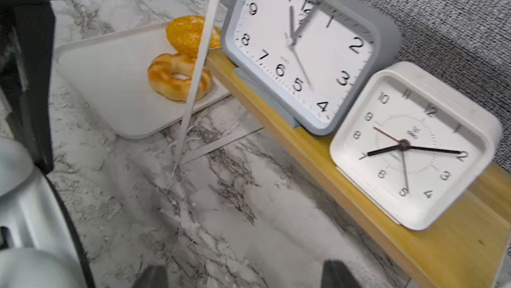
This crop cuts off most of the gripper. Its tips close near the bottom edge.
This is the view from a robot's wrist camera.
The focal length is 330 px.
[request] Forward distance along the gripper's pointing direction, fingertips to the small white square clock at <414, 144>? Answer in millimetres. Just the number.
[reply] 133
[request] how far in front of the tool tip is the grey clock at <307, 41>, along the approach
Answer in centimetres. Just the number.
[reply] 20.8
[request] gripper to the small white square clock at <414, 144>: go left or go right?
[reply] right
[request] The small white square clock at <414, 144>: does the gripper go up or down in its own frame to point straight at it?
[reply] down
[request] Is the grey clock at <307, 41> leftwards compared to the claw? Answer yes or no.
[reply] No.
